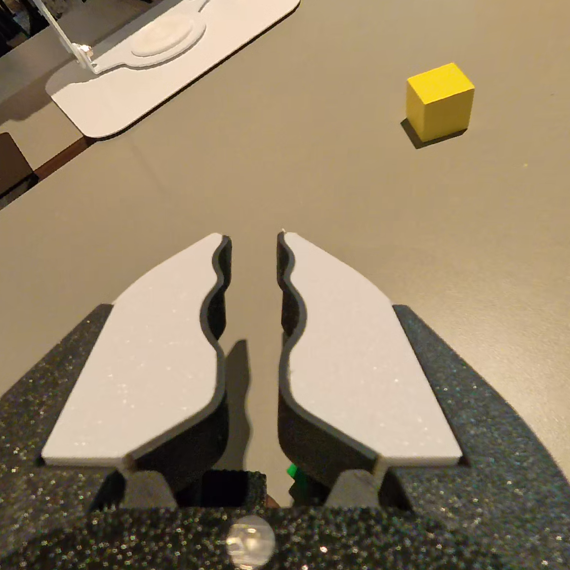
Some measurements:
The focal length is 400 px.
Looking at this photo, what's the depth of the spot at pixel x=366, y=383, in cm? Approximately 8 centimeters.
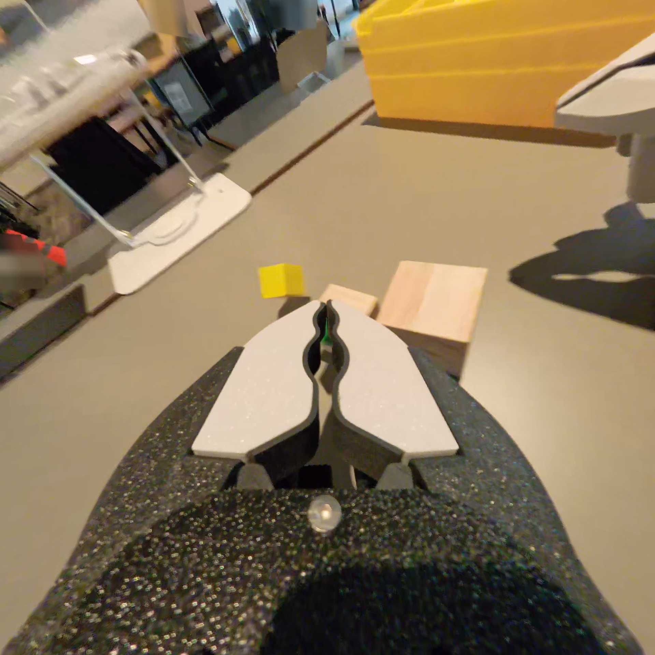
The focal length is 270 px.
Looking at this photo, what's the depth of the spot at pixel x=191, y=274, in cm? Approximately 34 centimeters.
